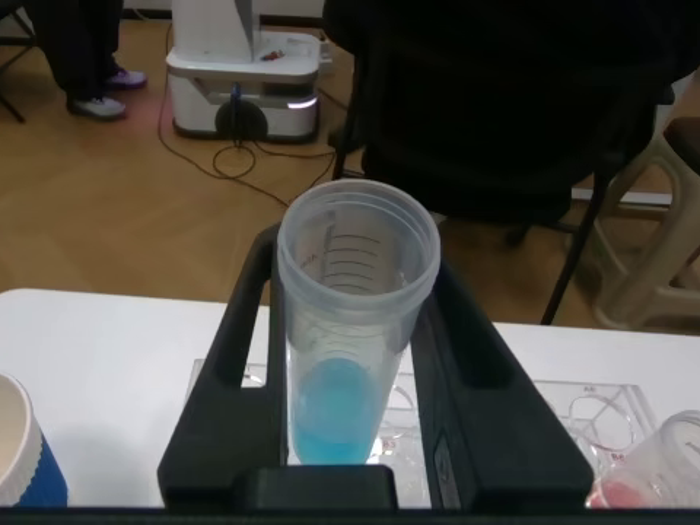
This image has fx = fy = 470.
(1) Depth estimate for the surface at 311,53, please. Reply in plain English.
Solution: From the lens, the surface at 311,53 is about 1.80 meters away.
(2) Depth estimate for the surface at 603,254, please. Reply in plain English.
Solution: From the lens, the surface at 603,254 is about 1.37 meters away.
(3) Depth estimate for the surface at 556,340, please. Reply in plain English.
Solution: From the lens, the surface at 556,340 is about 0.37 meters away.
